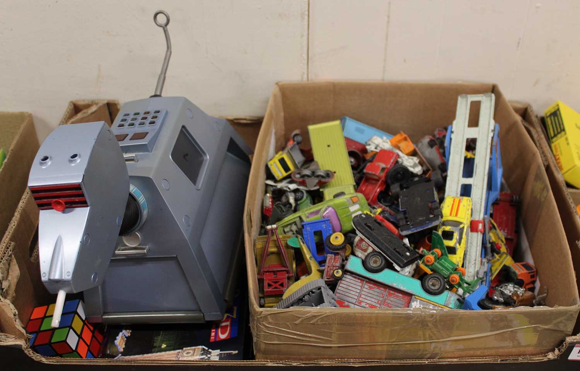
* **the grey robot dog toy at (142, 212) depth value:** 0.54m
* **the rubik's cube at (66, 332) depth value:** 0.59m
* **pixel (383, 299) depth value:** 0.59m
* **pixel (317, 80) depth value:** 0.80m
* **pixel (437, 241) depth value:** 0.63m
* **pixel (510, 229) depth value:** 0.70m
